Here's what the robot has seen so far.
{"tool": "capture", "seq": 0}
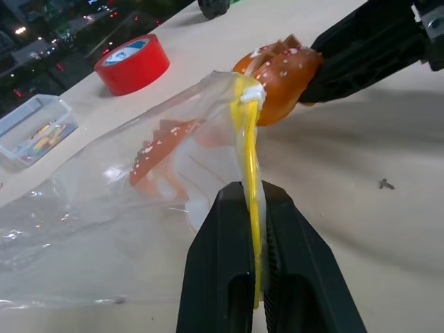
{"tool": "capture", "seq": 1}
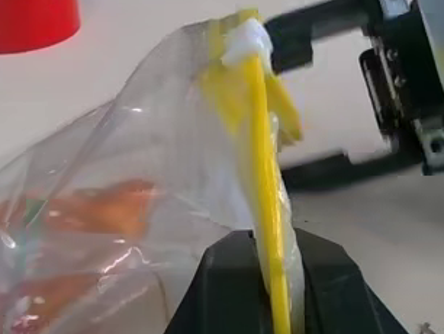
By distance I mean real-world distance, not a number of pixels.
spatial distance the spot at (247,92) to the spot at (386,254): 17 centimetres
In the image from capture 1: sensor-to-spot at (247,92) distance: 9 centimetres
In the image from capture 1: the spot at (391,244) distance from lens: 25 centimetres
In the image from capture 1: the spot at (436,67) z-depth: 19 centimetres
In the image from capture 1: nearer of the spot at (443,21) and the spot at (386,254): The spot at (443,21)
